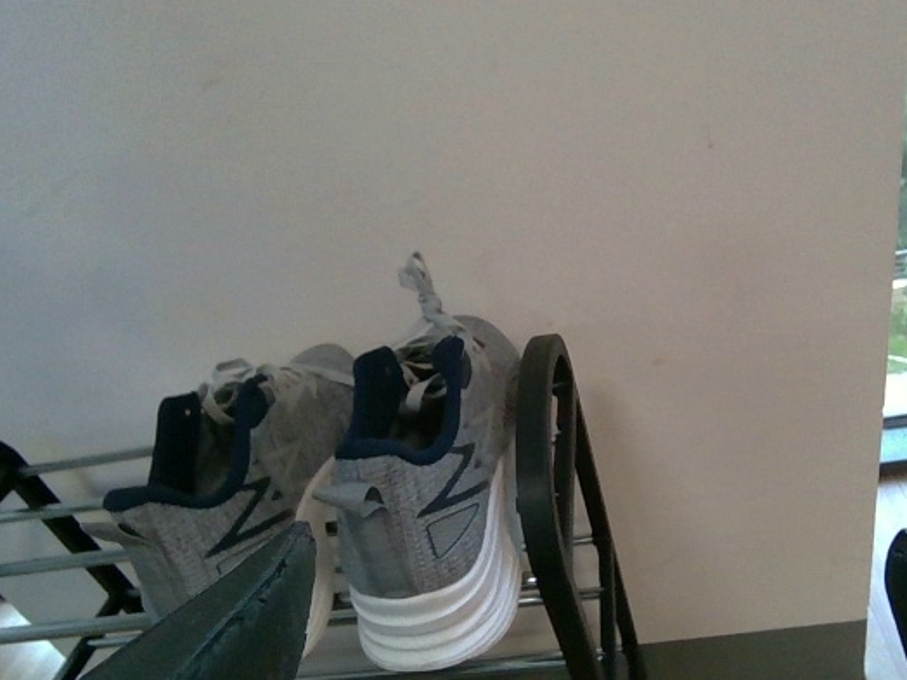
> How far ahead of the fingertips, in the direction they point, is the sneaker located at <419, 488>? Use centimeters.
16 cm.
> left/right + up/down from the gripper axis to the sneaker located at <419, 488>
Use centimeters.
Left: 6 cm, down: 12 cm.
